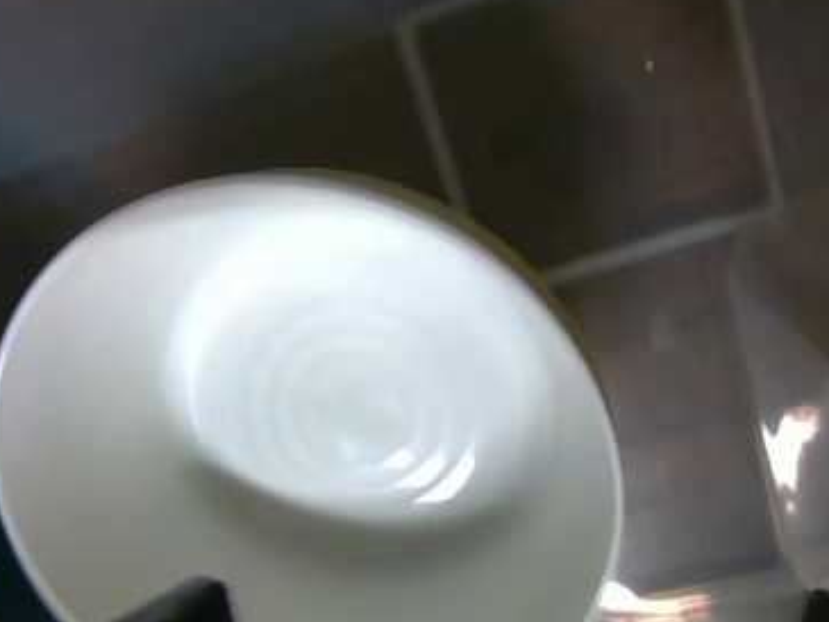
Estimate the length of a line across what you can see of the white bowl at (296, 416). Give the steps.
True size ~ 12.1 cm
Edges: (28, 294), (592, 607)
Size in the image = sqrt((592 - 28)**2 + (607 - 294)**2) = 645 px
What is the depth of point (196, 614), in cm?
8.7
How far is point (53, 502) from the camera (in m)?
0.15
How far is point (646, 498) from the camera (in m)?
0.21
